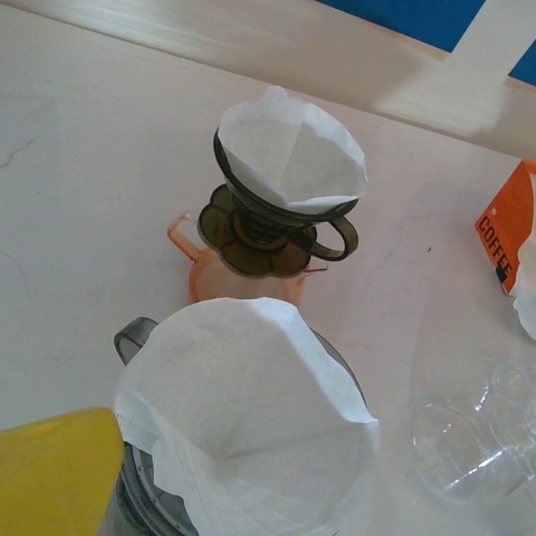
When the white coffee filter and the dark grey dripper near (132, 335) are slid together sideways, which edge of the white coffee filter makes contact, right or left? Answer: Left.
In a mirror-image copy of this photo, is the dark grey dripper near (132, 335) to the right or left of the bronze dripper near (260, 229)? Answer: Right.
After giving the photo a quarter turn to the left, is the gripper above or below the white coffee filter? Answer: Above.
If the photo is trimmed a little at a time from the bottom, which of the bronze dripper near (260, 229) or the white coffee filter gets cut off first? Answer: The white coffee filter.
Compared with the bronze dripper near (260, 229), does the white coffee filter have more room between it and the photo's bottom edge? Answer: No.
